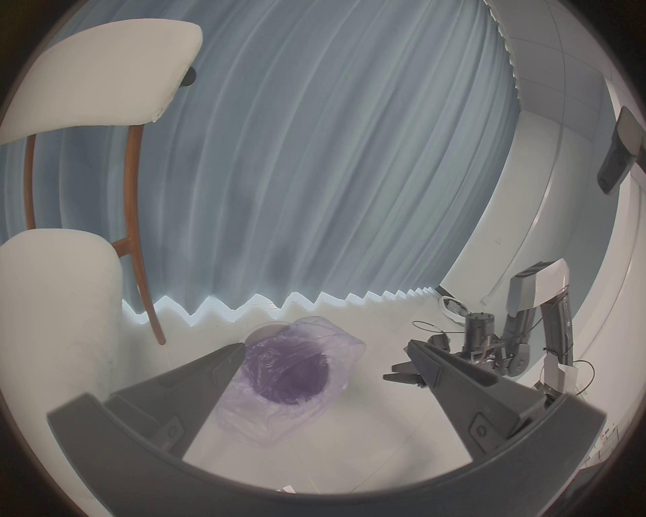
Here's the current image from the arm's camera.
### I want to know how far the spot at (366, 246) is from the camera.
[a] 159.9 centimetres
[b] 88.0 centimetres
b

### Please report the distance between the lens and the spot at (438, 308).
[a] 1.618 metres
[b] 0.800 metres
a

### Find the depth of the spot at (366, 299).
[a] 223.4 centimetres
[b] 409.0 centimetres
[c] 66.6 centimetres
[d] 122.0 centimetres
d

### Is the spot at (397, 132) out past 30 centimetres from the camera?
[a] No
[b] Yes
b

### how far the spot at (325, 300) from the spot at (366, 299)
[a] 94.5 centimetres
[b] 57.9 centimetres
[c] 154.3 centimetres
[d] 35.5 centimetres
d

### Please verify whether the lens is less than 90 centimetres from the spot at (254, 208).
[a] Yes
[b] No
a

